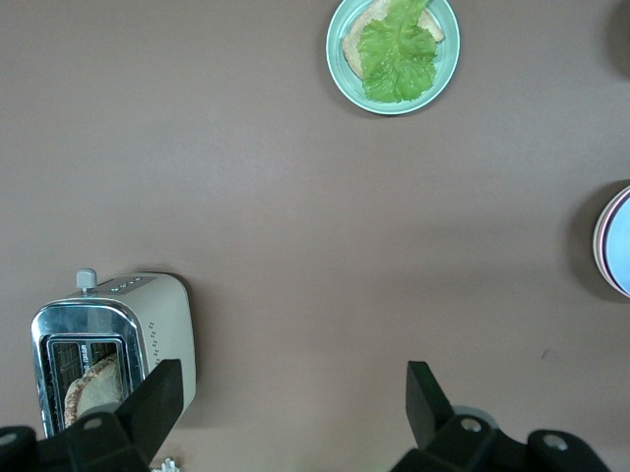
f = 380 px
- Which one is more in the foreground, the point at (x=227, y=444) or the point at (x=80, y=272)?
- the point at (x=80, y=272)
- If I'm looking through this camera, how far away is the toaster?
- 0.538 meters
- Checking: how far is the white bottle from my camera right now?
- I can't tell, because I don't see any white bottle.
